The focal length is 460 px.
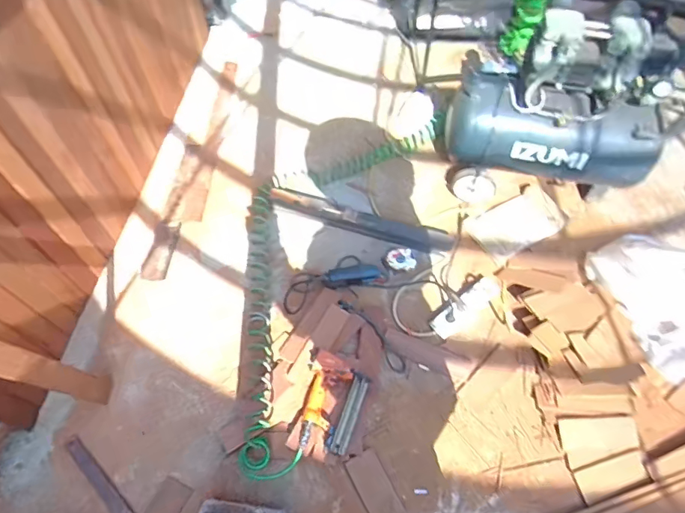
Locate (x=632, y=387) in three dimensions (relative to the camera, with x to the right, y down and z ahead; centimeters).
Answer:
(78.6, 35.6, 126.1)

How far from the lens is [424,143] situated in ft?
5.96

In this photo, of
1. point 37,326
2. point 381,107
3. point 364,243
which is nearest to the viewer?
point 37,326

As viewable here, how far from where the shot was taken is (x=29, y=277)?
1.18m

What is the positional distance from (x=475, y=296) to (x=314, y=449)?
66.3 cm

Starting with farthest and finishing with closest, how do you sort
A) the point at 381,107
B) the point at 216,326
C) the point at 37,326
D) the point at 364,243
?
1. the point at 381,107
2. the point at 364,243
3. the point at 216,326
4. the point at 37,326

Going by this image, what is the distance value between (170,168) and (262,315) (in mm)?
726

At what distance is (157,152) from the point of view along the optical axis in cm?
175.4

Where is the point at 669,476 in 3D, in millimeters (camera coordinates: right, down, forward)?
(839, 565, 1195)

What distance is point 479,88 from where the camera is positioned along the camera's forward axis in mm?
1492

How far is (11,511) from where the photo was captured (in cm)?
115.8

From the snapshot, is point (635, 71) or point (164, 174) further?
point (164, 174)

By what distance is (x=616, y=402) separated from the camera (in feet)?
4.10

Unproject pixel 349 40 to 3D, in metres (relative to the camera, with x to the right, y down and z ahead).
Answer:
(0.035, -1.026, 2.184)

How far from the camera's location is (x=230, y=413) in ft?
4.10

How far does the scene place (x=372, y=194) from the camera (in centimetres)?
170.3

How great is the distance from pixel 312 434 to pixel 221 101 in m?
1.45

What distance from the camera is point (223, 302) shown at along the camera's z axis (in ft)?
4.77

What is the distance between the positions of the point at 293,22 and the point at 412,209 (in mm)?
1280

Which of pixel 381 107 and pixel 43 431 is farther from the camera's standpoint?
pixel 381 107

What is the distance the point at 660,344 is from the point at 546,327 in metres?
0.30

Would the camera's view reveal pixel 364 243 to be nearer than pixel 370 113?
Yes

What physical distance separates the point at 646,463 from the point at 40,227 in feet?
5.57
